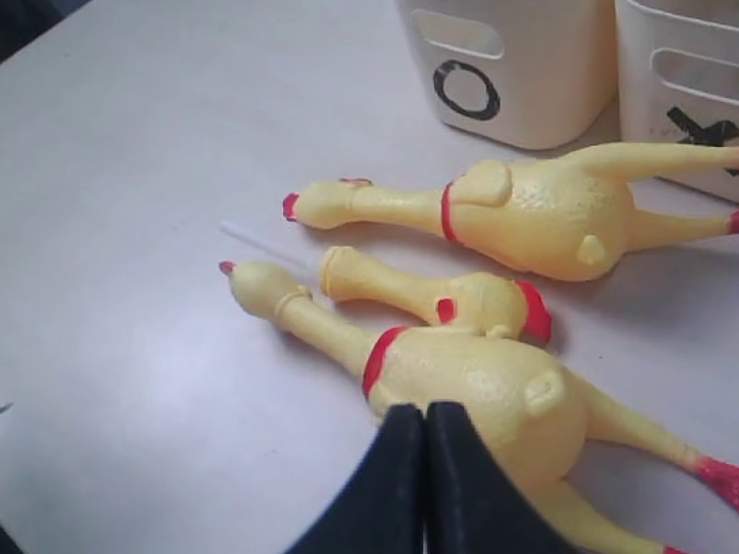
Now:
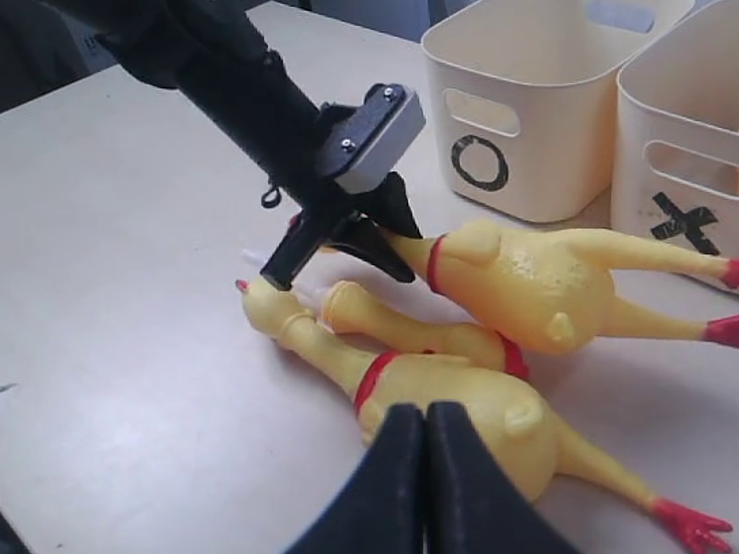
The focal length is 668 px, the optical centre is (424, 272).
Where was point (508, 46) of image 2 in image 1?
out of view
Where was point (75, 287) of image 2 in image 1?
[54, 284]
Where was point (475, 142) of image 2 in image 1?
[457, 67]
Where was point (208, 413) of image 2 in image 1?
[211, 409]
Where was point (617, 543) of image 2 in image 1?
[659, 509]
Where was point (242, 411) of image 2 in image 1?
[246, 404]
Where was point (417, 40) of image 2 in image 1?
out of view
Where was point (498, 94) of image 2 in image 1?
[478, 13]
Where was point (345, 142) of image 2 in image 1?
moved
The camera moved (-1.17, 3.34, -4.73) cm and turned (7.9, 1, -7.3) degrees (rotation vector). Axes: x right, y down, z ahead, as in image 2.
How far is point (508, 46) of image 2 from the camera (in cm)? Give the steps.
Same point in image 1: out of view, so can't triangulate
Depth by eye ≈ 70.1 cm
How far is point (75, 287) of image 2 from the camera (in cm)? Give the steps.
Same point in image 1: (54, 284)
Lens distortion: small
Without the rotation = (54, 284) rotated by (-7.9, -1, 7.3) degrees = (31, 328)
Parallax in x = 31 - 75 = -44 px
Pixels from centre = 31 - 424 = -393 px
Depth = (focal length * move right - pixels from centre * move ahead) / parallax = (668 * (-1.17) - (-393) * (-4.73)) / (-44) = (-781.56 - 1858.89) / (-44) = -2640.45 / (-44) = 60.0 cm
